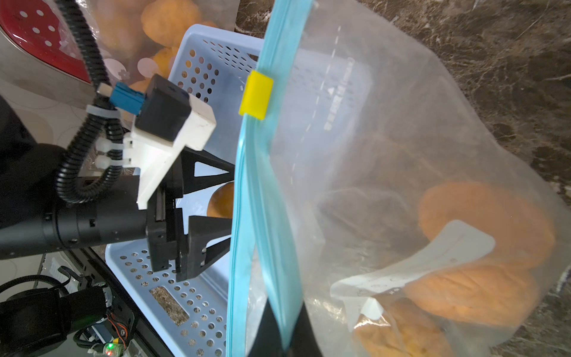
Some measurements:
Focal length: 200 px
(1) Find the distance between pixel (148, 267) and the camera.
Solution: 30.0 cm
(2) How far does pixel (164, 154) sit from pixel (70, 333)?
Solution: 43.6 cm
(3) Can you estimate how far pixel (226, 45) is from pixel (148, 267)?
Solution: 31.3 cm
(4) What distance separates pixel (262, 324) from the camera?
Solution: 6.5 cm
